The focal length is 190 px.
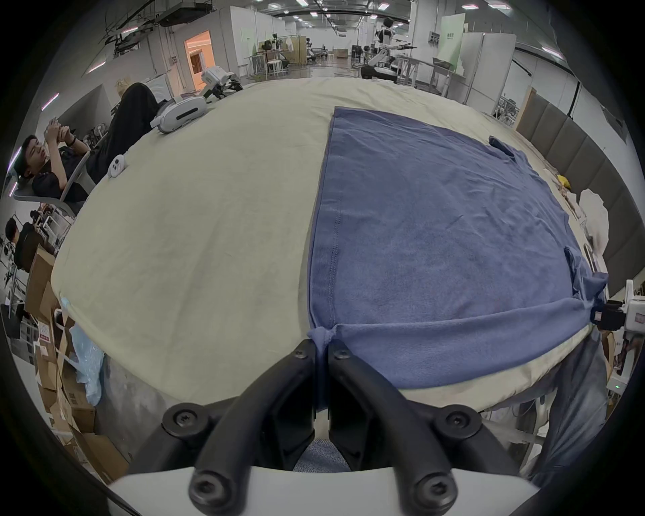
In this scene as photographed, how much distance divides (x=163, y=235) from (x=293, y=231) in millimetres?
181

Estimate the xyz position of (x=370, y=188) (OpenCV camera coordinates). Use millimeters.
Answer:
(59, -86, 220)

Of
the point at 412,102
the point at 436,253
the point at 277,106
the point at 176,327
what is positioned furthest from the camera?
the point at 412,102

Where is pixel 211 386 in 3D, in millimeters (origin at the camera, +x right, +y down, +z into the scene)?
(-94, 108, 119)

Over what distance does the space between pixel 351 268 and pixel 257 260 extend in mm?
88

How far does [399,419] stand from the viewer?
4.5cm

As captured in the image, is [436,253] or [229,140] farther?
[229,140]

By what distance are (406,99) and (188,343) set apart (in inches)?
34.65

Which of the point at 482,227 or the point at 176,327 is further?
the point at 482,227

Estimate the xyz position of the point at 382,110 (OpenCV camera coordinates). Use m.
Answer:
(0.160, -0.399, 0.396)

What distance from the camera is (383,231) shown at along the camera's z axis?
187 mm

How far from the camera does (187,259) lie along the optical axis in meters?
0.175

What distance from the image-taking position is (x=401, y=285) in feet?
0.520

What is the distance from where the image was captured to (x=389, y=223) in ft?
0.631

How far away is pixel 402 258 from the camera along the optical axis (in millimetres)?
172

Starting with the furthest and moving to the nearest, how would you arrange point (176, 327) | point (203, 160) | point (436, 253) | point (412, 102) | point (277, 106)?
point (412, 102) → point (277, 106) → point (203, 160) → point (436, 253) → point (176, 327)

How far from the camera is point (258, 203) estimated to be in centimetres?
21.3

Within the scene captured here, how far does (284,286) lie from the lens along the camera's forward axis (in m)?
0.163

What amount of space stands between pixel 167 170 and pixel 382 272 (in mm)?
433

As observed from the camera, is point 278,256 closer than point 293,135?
Yes

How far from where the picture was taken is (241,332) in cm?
14.3

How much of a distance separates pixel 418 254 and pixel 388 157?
180 mm

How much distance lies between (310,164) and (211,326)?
0.769 ft
